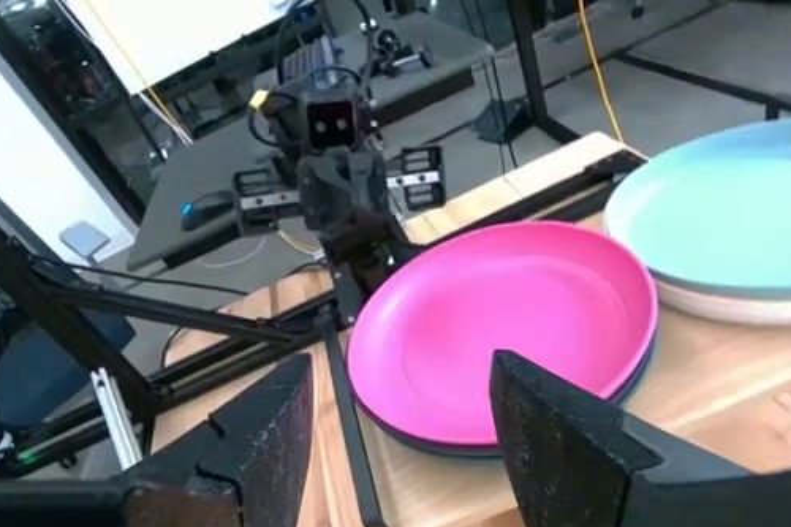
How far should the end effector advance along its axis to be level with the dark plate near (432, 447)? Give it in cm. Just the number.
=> 14.2
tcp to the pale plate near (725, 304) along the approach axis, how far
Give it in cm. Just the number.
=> 17.1
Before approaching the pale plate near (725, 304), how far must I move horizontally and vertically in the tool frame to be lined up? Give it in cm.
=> 20.2 right; 5.5 down
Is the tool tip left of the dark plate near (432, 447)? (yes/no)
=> yes
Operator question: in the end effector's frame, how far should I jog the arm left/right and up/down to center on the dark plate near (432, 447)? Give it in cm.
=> 3.5 right; 12.9 down
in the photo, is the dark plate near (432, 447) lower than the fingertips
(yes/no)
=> yes
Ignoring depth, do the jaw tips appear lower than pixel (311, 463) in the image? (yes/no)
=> no
